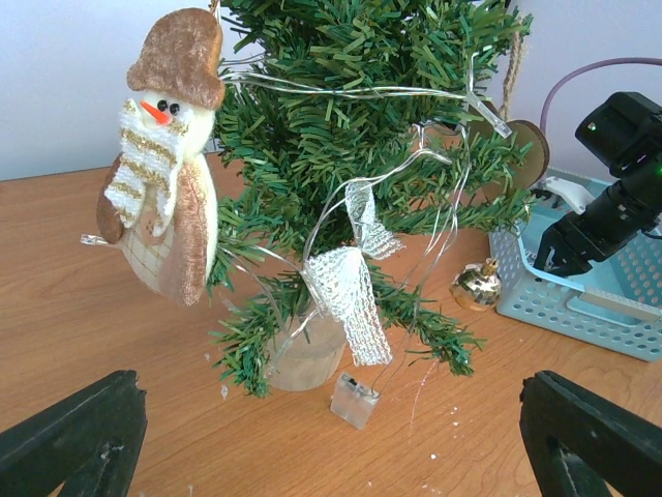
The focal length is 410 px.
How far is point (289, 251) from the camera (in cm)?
26.4
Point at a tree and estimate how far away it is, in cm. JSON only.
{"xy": [300, 144], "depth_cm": 20.1}
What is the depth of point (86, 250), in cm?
43.6
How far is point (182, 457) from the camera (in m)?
0.30
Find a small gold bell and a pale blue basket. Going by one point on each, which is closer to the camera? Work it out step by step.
Small gold bell: at (477, 287), depth ~ 30.4 cm
Pale blue basket: at (607, 308), depth ~ 41.7 cm
Compare the depths: 30.4 < 41.7
Closer: small gold bell
